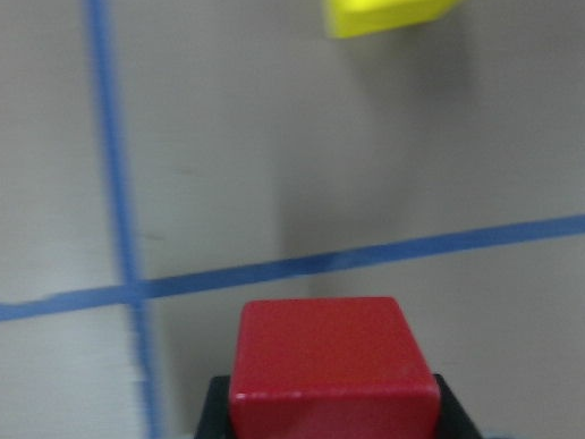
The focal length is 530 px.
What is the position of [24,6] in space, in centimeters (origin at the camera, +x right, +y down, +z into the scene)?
(-12.6, -10.0, 24.3)

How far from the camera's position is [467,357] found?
27.4cm

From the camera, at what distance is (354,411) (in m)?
0.13

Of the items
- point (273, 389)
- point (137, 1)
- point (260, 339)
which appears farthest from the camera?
point (137, 1)

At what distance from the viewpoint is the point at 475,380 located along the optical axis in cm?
27.5

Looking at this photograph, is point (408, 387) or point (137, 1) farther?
point (137, 1)

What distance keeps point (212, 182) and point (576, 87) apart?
18.5 cm

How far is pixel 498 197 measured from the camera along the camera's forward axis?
0.26 meters

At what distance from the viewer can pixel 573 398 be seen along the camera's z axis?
279mm

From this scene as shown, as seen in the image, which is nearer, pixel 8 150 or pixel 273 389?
pixel 273 389

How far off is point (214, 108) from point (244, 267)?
0.08m

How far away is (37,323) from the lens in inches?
10.29

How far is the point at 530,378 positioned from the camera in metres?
0.28

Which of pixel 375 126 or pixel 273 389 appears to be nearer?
pixel 273 389

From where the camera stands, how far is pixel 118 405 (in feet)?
0.88

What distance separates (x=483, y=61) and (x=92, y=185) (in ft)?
0.65

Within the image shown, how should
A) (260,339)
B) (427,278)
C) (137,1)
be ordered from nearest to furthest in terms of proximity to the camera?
(260,339), (137,1), (427,278)

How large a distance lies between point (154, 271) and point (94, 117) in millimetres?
80

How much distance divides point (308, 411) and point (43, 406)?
0.20 m

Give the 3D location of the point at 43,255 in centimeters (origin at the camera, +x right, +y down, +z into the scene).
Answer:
(-12.3, 1.8, 25.8)

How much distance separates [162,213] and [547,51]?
0.668 feet

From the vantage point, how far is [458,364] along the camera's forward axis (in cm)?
27.4

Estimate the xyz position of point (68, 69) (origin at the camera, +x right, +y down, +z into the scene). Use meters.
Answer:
(-0.106, -0.071, 0.248)
